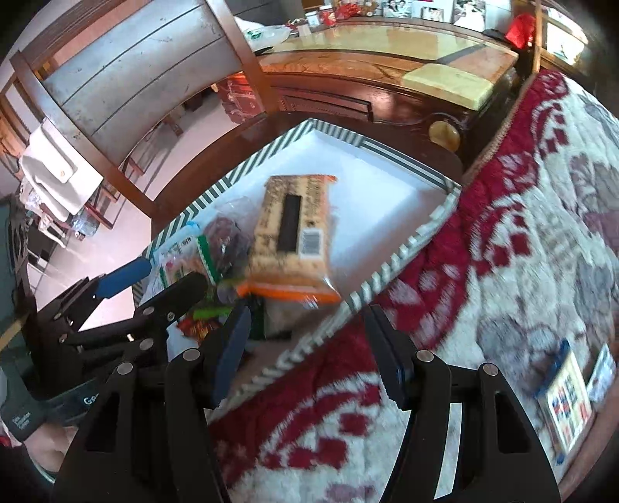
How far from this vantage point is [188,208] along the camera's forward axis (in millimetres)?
273

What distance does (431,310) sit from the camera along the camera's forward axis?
0.182 meters

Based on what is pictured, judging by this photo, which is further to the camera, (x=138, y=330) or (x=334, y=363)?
(x=334, y=363)

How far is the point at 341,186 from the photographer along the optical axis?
25.8cm

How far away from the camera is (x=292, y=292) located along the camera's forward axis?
0.156m

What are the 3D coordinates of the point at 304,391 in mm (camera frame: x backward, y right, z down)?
(-187, -1, 123)

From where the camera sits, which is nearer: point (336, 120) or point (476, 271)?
point (476, 271)

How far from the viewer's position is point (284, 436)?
0.164 metres

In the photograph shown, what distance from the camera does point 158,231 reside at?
1.113 ft

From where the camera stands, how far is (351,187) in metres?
0.254

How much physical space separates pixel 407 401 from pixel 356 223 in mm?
185

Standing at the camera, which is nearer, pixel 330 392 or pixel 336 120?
pixel 330 392

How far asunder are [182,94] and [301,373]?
1.514 feet

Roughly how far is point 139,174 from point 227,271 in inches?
74.49

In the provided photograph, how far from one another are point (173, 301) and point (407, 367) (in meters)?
0.120

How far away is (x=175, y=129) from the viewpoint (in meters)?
1.627

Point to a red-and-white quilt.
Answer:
(522,217)

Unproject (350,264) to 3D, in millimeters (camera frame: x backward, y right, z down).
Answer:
(-210, 39, 9)

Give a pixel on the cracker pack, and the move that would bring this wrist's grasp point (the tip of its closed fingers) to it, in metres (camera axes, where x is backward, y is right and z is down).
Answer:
(294, 236), offset (-0.041, -0.009, -0.049)
